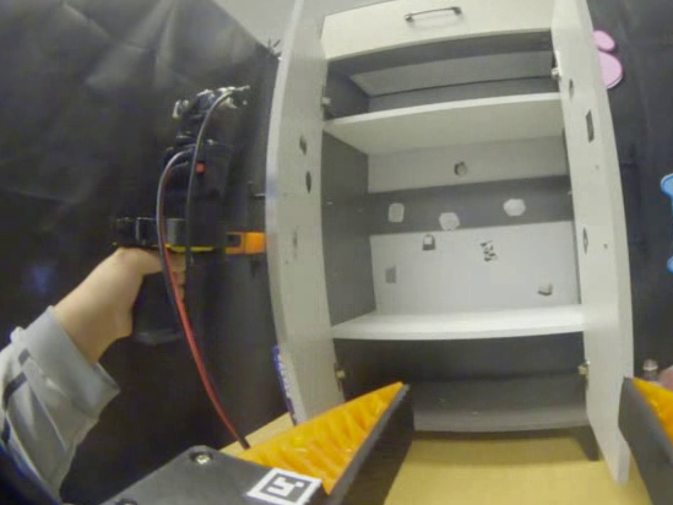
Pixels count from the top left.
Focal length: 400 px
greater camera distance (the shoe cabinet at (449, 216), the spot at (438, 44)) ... shoe cabinet at (449, 216)
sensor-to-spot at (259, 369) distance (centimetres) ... 109.7
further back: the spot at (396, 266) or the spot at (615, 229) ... spot at (396, 266)
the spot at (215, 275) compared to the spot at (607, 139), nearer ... spot at (607, 139)
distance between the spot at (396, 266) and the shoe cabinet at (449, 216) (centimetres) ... 19.9
